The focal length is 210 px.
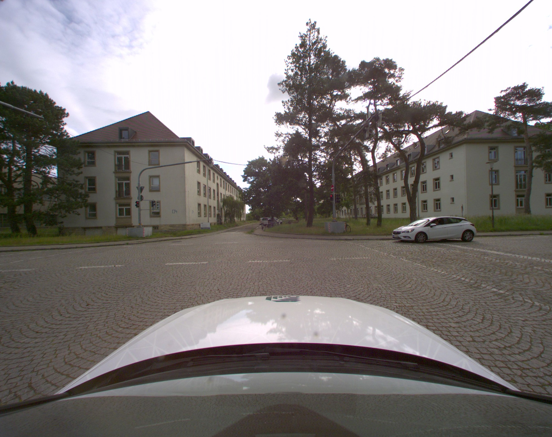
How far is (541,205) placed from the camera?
1189 inches

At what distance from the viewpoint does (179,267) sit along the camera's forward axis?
6.87 m

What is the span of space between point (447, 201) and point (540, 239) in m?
25.7

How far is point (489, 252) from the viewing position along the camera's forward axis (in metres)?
8.16

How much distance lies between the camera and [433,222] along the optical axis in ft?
38.1

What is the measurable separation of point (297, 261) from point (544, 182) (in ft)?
147

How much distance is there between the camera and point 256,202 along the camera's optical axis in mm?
36541

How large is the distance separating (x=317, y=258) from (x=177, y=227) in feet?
83.2

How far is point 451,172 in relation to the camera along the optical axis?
106ft

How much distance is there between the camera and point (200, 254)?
30.4 ft

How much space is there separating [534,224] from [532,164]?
7.02m

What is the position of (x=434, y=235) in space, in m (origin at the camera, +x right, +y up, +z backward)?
(8.55, -1.00, -11.42)

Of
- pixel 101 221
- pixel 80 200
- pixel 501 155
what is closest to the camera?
pixel 80 200

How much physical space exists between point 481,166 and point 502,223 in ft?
60.2

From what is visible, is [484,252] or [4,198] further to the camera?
[4,198]

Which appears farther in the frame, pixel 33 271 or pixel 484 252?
pixel 484 252

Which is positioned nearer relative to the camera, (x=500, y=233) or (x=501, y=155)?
(x=500, y=233)

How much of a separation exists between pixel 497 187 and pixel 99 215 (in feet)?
183

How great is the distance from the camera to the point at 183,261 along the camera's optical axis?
778 centimetres

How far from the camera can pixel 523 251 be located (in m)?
8.29

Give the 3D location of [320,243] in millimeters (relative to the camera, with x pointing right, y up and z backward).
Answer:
(2273, -1475, -11560)

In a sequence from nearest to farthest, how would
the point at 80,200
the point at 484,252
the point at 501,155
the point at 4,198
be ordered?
the point at 484,252 → the point at 4,198 → the point at 80,200 → the point at 501,155

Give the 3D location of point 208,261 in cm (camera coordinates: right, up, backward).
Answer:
(-269, -162, -777)
